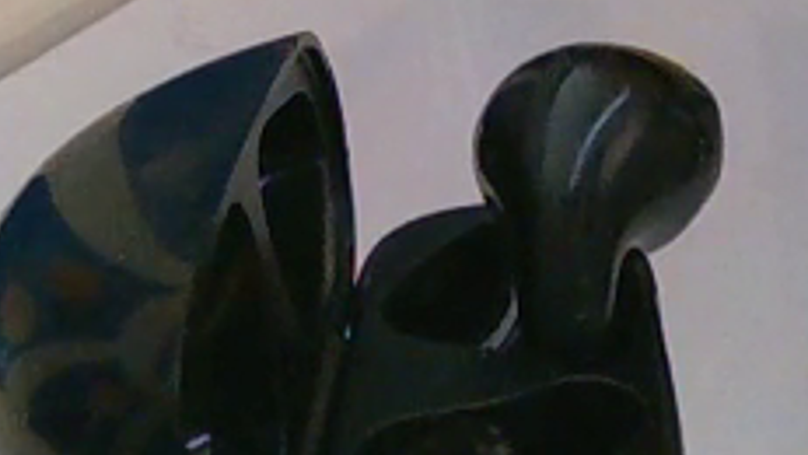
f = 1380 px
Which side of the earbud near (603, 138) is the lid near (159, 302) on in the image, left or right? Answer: left
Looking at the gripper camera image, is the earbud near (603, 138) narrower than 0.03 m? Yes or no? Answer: yes
